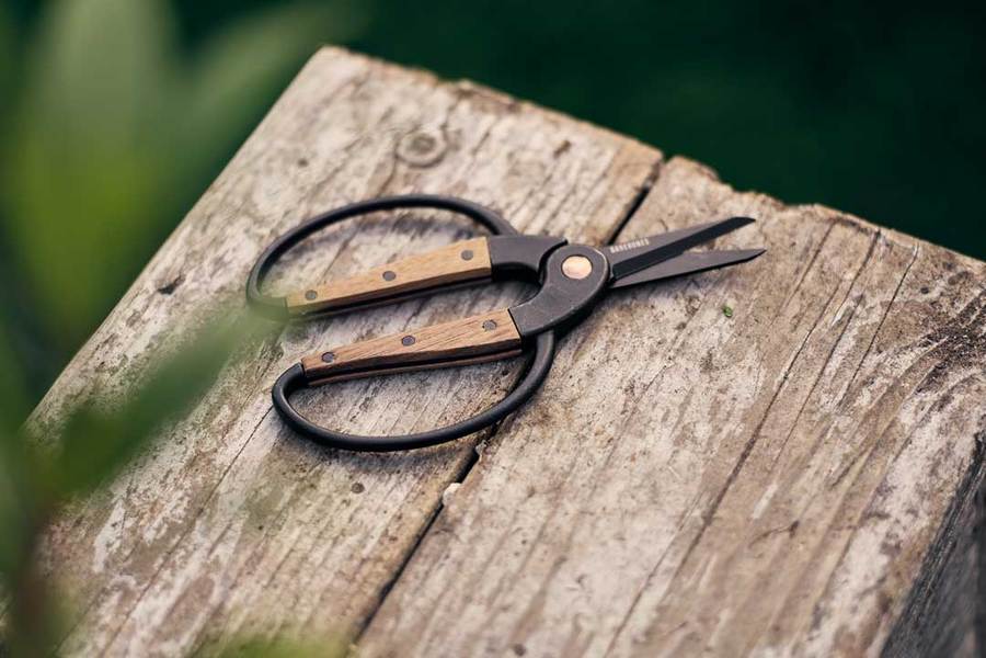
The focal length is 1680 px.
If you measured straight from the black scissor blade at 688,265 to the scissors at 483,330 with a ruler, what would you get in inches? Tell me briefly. I'd say 3.0 inches.
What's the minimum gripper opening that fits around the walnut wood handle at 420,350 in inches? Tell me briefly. That'd be about 0.5 inches.
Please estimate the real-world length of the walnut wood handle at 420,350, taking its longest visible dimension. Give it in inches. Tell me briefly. Roughly 2.8 inches.
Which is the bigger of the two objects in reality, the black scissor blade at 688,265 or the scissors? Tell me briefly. The scissors is the bigger object.
